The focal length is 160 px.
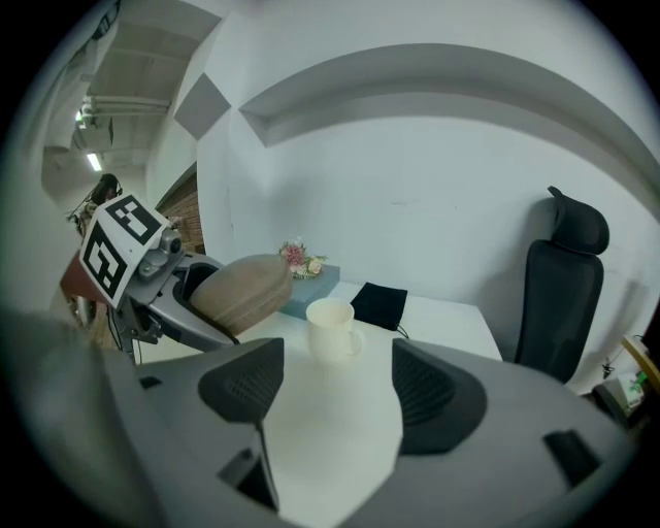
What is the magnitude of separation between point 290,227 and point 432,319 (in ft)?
2.043

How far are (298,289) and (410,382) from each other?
361mm

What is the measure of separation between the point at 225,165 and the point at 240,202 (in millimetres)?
164

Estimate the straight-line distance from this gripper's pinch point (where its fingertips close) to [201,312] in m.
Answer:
0.127

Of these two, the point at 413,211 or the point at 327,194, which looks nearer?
the point at 413,211

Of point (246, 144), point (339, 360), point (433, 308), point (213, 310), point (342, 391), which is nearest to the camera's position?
point (213, 310)

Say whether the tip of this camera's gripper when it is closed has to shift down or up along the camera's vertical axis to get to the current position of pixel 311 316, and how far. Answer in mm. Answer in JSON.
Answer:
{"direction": "down", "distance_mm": 45}

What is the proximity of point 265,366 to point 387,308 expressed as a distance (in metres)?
0.378

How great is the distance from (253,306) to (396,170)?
525 mm

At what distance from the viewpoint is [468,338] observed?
279 millimetres

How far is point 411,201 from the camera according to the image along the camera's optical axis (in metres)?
0.447

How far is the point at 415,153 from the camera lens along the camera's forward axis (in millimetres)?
395

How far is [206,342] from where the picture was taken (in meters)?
0.110

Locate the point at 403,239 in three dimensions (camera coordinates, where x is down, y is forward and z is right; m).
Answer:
(-0.072, 0.488, 0.226)

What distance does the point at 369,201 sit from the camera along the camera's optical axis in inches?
19.67

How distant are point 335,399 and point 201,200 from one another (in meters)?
0.973

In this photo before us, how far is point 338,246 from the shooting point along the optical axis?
58.8 cm

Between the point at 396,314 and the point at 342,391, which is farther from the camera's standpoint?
the point at 396,314

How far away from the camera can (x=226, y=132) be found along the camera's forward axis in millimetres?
438

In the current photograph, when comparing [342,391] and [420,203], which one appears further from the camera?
[420,203]

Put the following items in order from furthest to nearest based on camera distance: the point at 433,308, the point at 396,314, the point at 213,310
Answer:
the point at 433,308, the point at 396,314, the point at 213,310

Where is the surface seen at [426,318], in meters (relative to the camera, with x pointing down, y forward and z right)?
(0.152, 0.369, 0.244)

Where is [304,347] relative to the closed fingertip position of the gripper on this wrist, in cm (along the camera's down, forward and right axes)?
(12.0, 18.2, -5.5)

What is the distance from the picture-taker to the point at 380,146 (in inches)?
16.95

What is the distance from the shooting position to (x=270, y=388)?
68 mm

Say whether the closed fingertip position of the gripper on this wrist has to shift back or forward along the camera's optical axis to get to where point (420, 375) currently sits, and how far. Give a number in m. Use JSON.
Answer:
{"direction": "back", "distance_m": 0.046}

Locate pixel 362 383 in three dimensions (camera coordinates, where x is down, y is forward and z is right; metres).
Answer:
(0.201, 0.217, 0.045)
